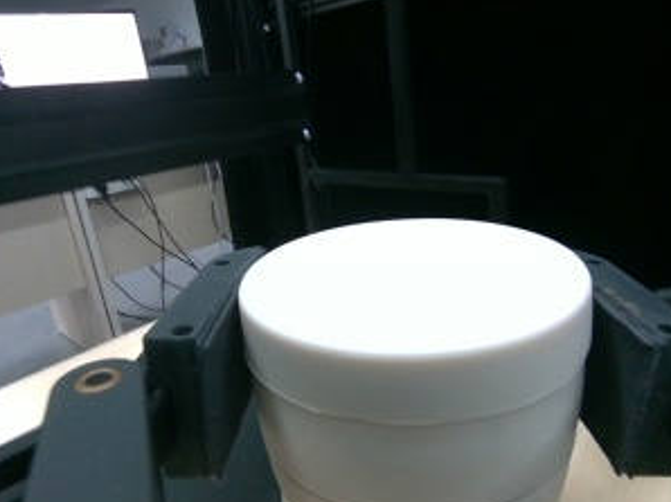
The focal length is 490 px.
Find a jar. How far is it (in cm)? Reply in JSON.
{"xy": [417, 347], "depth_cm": 6.4}
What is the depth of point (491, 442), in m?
0.068
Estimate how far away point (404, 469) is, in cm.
6.8
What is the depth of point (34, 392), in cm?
35.2
